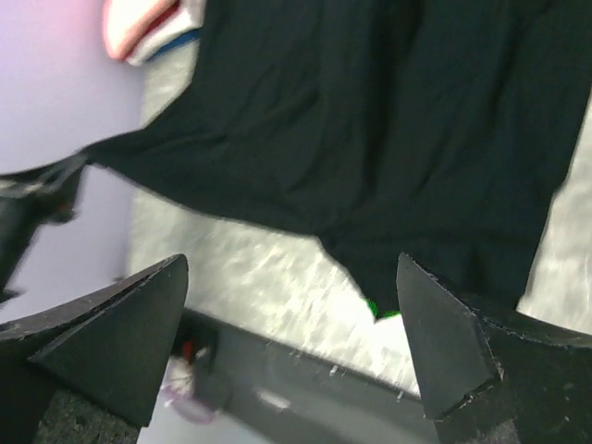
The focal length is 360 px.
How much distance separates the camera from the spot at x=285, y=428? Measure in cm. I'd estimate 43.4 cm.
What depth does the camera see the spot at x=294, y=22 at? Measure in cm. Depth: 47.3 cm.
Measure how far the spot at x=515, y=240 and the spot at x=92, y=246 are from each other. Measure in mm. It comes to 779 mm.
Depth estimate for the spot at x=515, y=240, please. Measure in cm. Roughly 28.5 cm.
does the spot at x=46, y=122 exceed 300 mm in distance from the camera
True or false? true
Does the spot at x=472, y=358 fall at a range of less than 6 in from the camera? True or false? true
